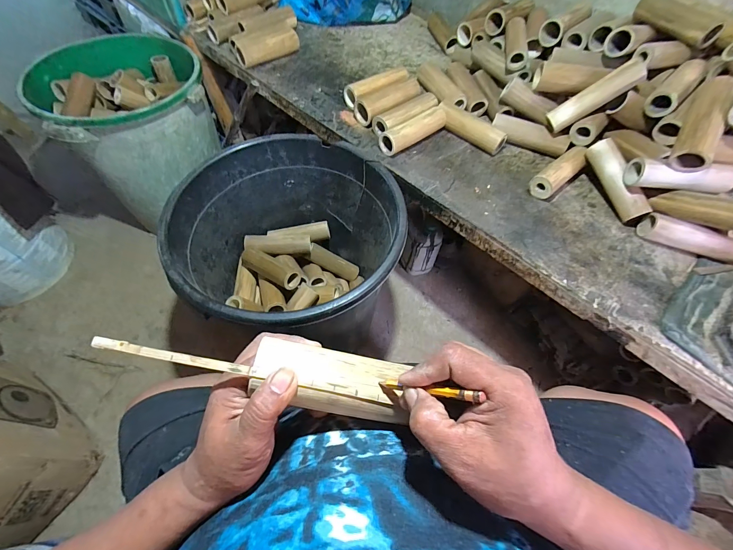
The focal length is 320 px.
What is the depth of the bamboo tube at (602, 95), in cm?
70.1
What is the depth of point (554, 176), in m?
0.703
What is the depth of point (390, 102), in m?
0.791
